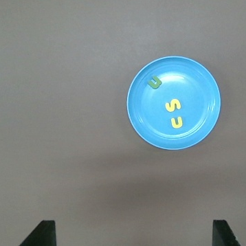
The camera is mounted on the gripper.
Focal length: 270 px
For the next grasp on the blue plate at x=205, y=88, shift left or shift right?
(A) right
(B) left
(A) right
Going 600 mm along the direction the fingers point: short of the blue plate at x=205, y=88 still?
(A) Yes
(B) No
(B) No
